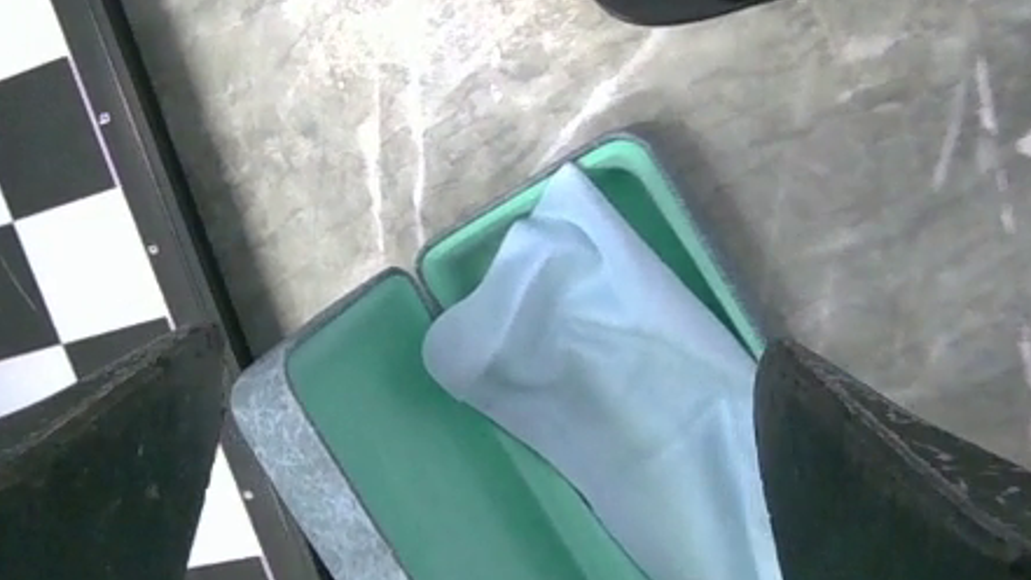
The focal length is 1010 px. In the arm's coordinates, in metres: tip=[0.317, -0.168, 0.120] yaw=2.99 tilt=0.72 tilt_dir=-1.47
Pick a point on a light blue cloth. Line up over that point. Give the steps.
Light blue cloth: at (583, 351)
Going straight down, the gripper lands at: (584, 234)
Offset right in the image ≈ 0.000 m
Offset up in the image ≈ -0.031 m
Image right, in the arm's axes = (cos(yaw), sin(yaw)) = (cos(2.99), sin(2.99)) = (-0.989, 0.151)
Image up, in the arm's axes = (-sin(yaw), cos(yaw)) = (-0.151, -0.989)
Move = offset right × image right + offset up × image up = 0.000 × (-0.989, 0.151) + (-0.031) × (-0.151, -0.989) = (0.005, 0.031) m
Target = tip + move = (0.317, -0.168) + (0.005, 0.031) = (0.322, -0.137) m
Distance to move = √(0.005² + 0.031²) = 0.031 m
Lined up before the move (within 0.02 m)? 0.031 ≥ 0.02, so no
